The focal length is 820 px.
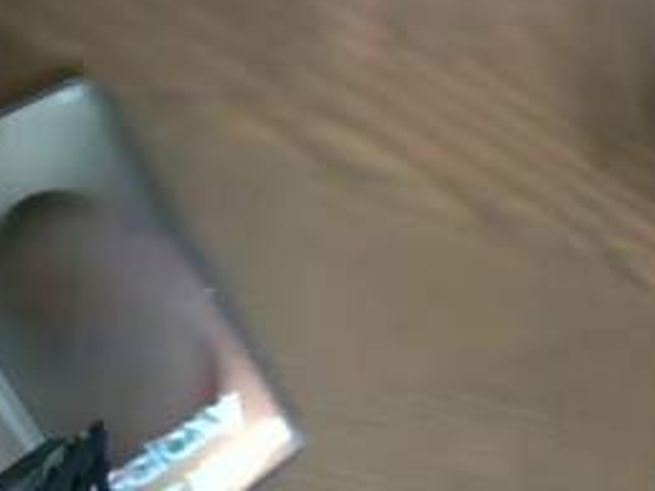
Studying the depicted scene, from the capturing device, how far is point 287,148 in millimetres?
339

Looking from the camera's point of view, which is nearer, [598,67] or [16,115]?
[16,115]

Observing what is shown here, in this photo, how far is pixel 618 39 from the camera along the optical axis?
421mm

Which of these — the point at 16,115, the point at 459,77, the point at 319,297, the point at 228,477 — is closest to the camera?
the point at 16,115

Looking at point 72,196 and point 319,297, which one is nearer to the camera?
point 72,196

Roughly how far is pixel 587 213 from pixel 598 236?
0.013 m

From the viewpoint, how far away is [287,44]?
1.112 feet

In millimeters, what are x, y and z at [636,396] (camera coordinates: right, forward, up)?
(162, 422, -79)

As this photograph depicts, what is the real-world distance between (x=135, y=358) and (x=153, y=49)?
115 mm

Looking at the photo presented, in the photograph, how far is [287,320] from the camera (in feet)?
1.111

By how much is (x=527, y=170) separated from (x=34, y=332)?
23.0 centimetres

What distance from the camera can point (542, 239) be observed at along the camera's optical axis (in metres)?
0.396

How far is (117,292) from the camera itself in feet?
0.989

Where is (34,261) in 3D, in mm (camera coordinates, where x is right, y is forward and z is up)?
(-98, 291, -5)

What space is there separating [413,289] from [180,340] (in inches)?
4.21

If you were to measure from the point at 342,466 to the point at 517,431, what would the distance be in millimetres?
92

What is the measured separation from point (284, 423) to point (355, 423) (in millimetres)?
38

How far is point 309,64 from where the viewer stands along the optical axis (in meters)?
0.344

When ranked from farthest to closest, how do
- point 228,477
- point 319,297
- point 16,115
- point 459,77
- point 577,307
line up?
point 577,307
point 459,77
point 319,297
point 228,477
point 16,115

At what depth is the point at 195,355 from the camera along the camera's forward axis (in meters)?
0.313

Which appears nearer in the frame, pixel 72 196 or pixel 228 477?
pixel 72 196

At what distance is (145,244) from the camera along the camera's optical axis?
30.5 centimetres

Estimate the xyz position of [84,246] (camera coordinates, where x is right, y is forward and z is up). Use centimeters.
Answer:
(-8.3, 29.7, 0.0)
